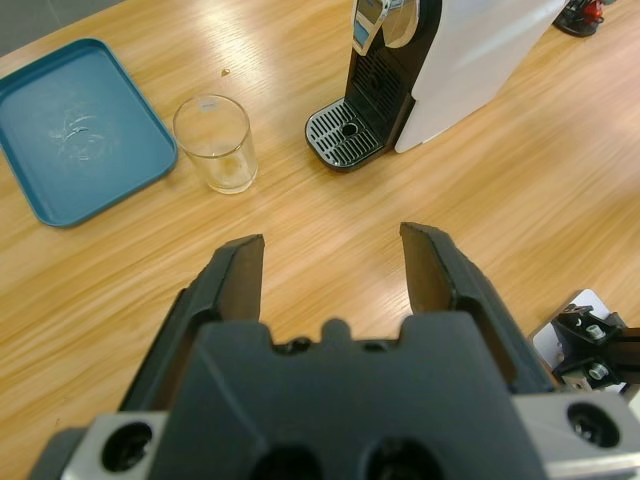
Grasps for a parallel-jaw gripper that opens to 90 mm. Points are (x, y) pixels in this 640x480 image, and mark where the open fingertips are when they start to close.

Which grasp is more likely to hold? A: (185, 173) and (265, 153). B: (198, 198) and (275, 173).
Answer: A

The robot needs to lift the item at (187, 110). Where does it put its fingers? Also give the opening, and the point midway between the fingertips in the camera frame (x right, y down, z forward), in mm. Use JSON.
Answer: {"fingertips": [[176, 153], [258, 126]], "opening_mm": 90, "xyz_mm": [-115, -127, 314]}

